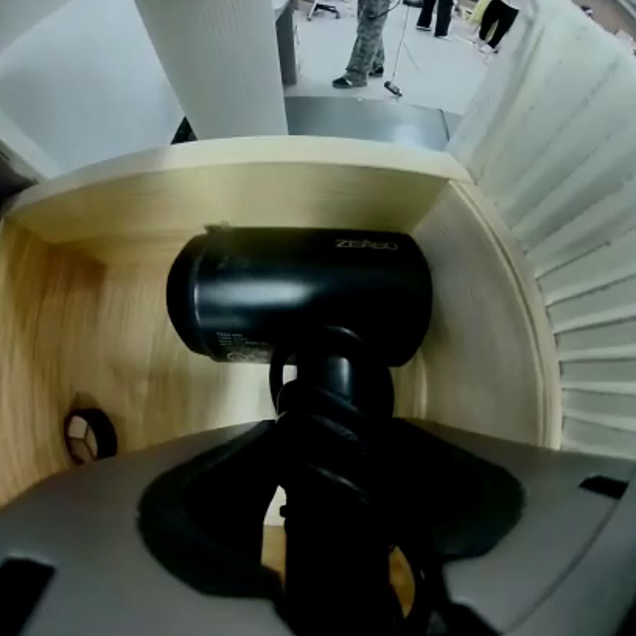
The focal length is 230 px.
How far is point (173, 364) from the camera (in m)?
0.155
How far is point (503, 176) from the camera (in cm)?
7.3
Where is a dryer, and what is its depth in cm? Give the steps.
Location: (300, 294)
Edges: (298, 348), (300, 228)
Apparent size = √((300 − 298)² + (348 − 228)²) = 120 px
Actual size ≈ 6.0 cm
Distance from the camera = focal length × actual size ÷ apparent size = 230 × 6.0 ÷ 120 = 11.5 cm
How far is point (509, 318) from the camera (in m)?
0.083
